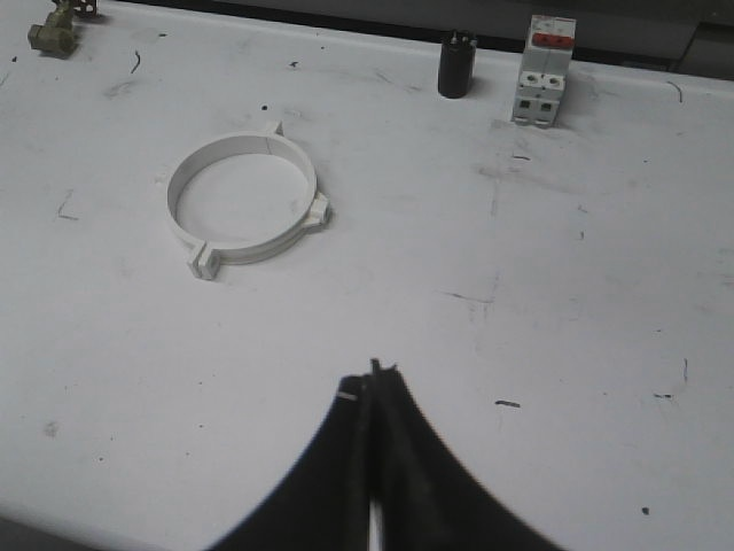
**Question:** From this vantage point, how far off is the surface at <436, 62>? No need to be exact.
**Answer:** 55 centimetres

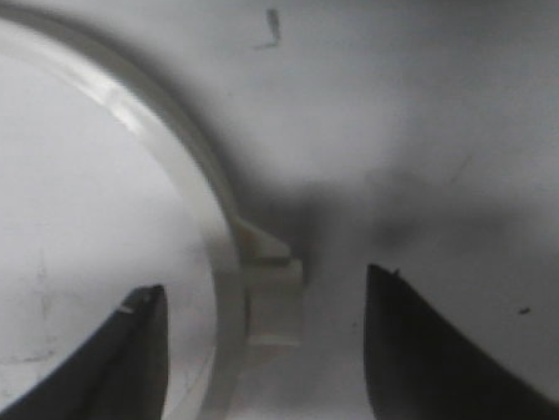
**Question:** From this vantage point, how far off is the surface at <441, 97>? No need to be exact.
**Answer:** 14 centimetres

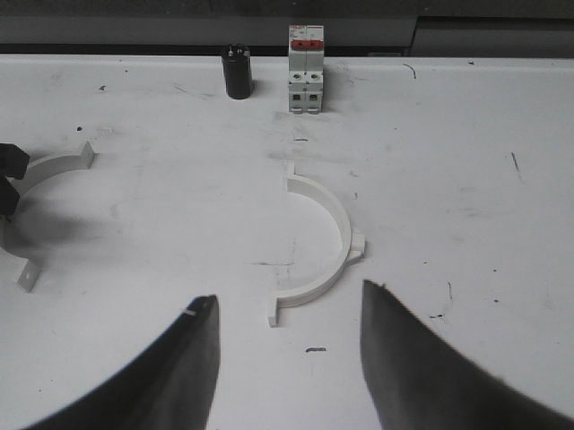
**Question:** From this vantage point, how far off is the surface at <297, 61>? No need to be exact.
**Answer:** 44 centimetres

